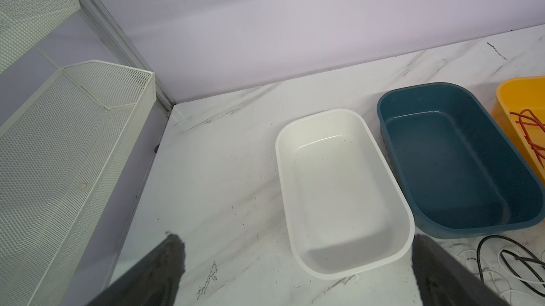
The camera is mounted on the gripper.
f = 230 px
Which way should the wrist camera pan, left or right, to bring the blue tub @ (473, 190) to the middle of the image? right
Gust hitting the blue tub @ (473, 190) on its outward-facing side: would it move left or right in the photo? left
